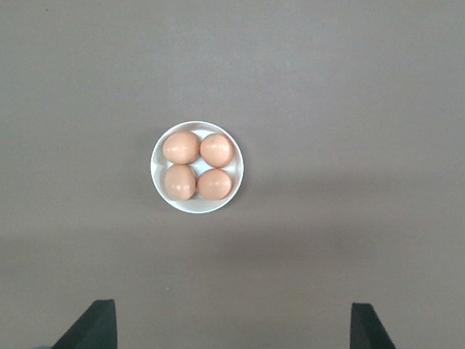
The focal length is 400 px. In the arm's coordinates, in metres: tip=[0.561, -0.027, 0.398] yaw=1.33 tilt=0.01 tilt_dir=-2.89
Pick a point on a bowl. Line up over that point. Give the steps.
Bowl: pixel (157, 168)
Where the gripper would land: (255, 179)
Error right in the image ≈ -0.127 m
Error up in the image ≈ 0.021 m
Image right, in the arm's axes = (cos(yaw), sin(yaw)) = (cos(1.33), sin(1.33)) = (0.238, 0.971)
Image up, in the arm's axes = (-sin(yaw), cos(yaw)) = (-0.971, 0.238)
Move = error right * image right + error up * image up = -0.127 * (0.238, 0.971) + 0.021 * (-0.971, 0.238) = (-0.051, -0.118) m
Goal = tip + move = (0.561, -0.027) + (-0.051, -0.118) = (0.510, -0.145) m
Distance to move = sqrt((-0.051)^2 + (-0.118)^2) = 0.129 m
Lined up before moving (within 0.02 m)? 0.129 >= 0.02, so no
